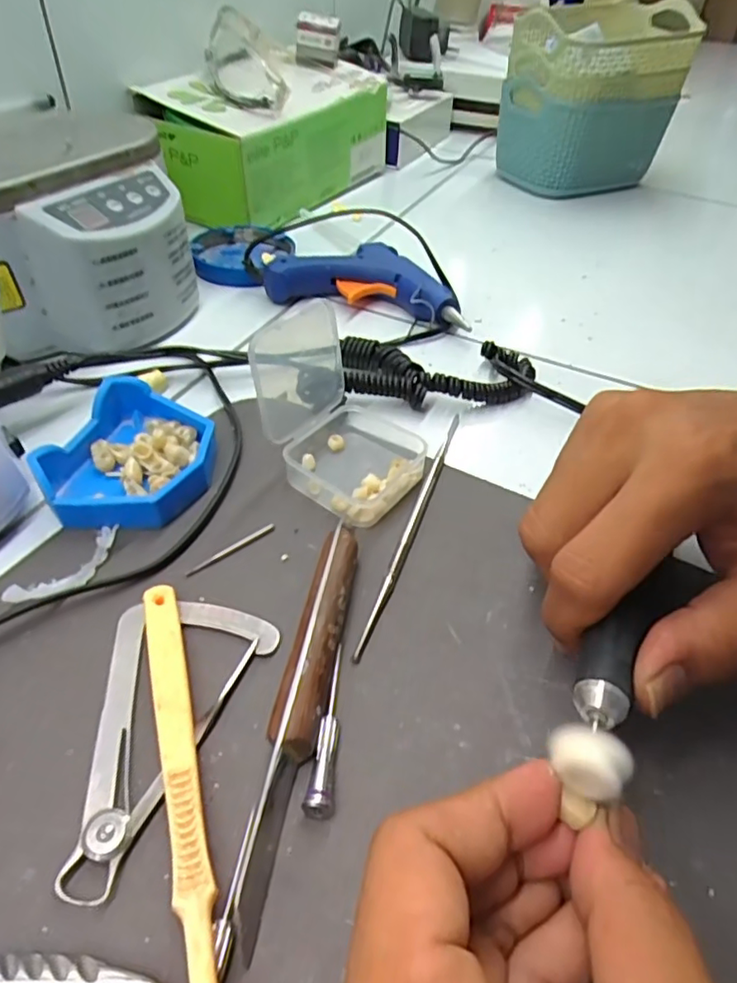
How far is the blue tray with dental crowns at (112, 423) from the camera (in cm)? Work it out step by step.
Edges: (26, 455), (216, 455)
True span: about 8.8 cm
Span in the image = 216 - 26 = 190 px
Focal length: about 590 px
Depth = focal length * true span / span in the image = 590 * 8.8 / 190 = 27.3 cm
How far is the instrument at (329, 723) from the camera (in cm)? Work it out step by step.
Edges: (337, 648), (326, 819)
True span: about 5.8 cm
Span in the image = sqrt((337 - 326)^2 + (819 - 648)^2) = 171 px
Depth = focal length * true span / span in the image = 590 * 5.8 / 171 = 20.0 cm
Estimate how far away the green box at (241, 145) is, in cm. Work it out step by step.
Edges: (165, 163), (386, 118)
True span: about 20.1 cm
Span in the image = sqrt((386 - 165)^2 + (163 - 118)^2) = 226 px
Depth = focal length * true span / span in the image = 590 * 20.1 / 226 = 52.5 cm
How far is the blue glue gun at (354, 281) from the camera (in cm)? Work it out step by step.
Edges: (262, 266), (453, 292)
True span: about 13.7 cm
Span in the image = sqrt((453 - 262)^2 + (292 - 266)^2) = 193 px
Depth = focal length * true span / span in the image = 590 * 13.7 / 193 = 41.9 cm
